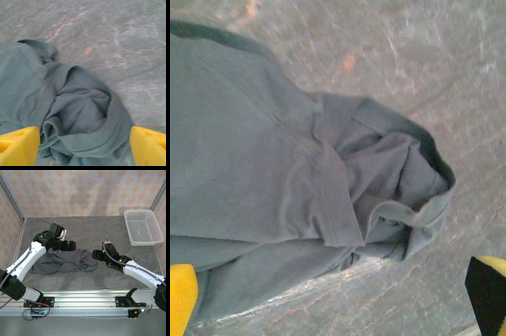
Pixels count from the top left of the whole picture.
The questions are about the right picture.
The along-axis distance from the fingertips to the t-shirt at pixel column 232, row 141 works out to 155 mm.
In this image, the t-shirt at pixel column 232, row 141 sits on the gripper's left.
